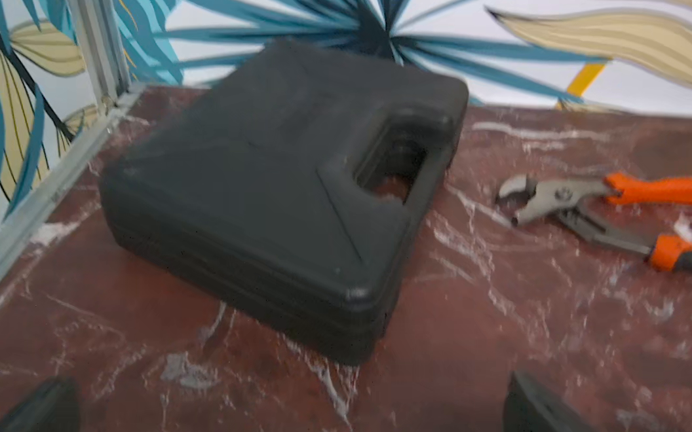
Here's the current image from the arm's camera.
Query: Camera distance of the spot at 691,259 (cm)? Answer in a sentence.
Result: The distance between the lens and the spot at 691,259 is 31.8 cm.
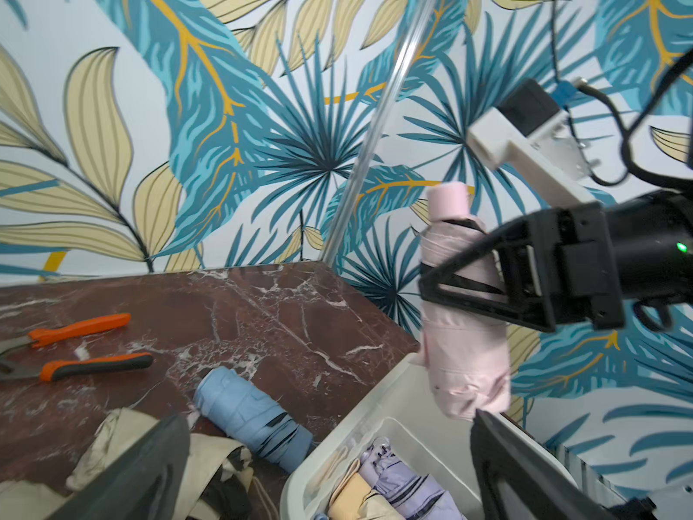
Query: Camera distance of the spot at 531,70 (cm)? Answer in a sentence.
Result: The distance between the lens and the spot at 531,70 is 64.6 cm.
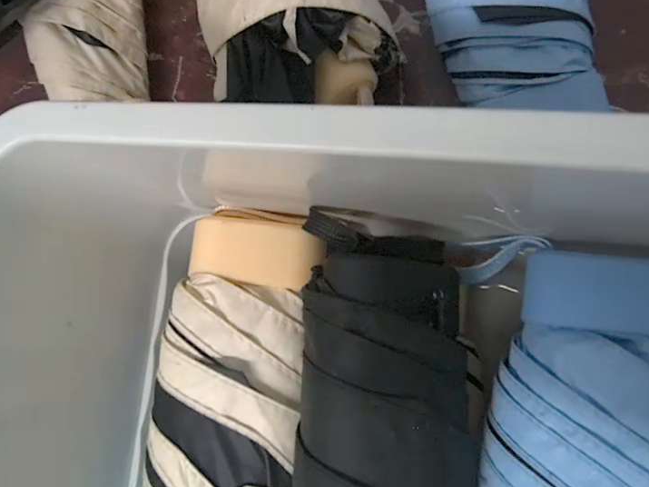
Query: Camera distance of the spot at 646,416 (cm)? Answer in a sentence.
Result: The distance between the lens and the spot at 646,416 is 18.7 cm.
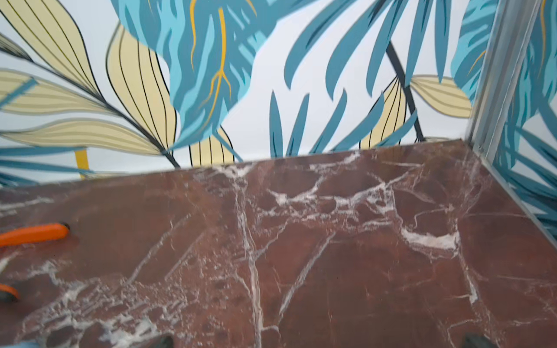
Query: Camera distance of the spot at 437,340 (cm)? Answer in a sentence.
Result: The distance between the lens and the spot at 437,340 is 23.6 cm.
